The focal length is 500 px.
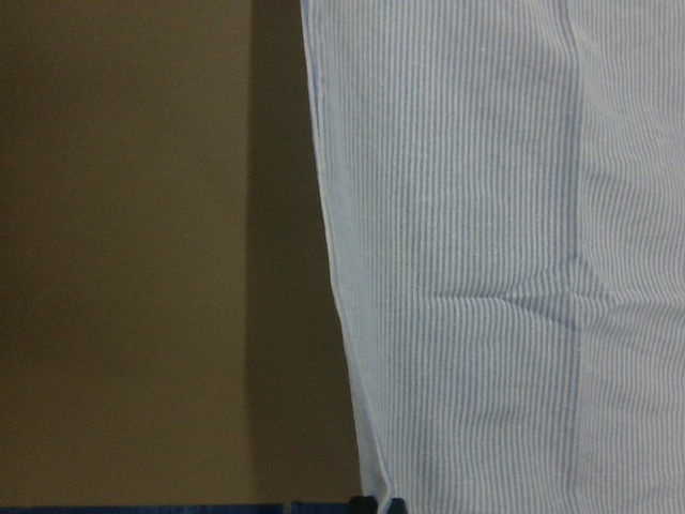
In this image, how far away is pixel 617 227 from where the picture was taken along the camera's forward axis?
0.223 meters

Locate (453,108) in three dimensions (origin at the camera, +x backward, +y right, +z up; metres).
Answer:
(-0.215, 0.047, 0.065)

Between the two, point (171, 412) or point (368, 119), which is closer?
point (171, 412)

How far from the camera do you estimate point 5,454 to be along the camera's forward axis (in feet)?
0.573

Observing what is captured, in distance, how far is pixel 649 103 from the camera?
23.0 centimetres

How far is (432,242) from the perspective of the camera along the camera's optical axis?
0.208 metres

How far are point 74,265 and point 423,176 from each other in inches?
5.51

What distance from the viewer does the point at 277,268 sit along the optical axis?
197 mm

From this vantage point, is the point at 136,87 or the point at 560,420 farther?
the point at 560,420

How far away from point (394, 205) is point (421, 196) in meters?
0.012

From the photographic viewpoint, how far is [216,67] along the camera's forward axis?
0.198 meters

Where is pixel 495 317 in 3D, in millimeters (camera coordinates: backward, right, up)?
(-212, 65, -24)

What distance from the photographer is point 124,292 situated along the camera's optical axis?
0.609ft

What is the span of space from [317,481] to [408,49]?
0.181 m

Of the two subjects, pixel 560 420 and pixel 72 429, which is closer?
pixel 72 429

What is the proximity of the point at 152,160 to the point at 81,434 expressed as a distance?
0.342 ft

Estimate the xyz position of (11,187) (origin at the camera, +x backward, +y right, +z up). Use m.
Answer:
(-0.180, -0.121, 0.026)

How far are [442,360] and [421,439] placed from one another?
33mm

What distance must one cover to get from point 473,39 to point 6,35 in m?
0.184

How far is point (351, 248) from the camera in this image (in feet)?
0.663

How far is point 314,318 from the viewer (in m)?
0.199
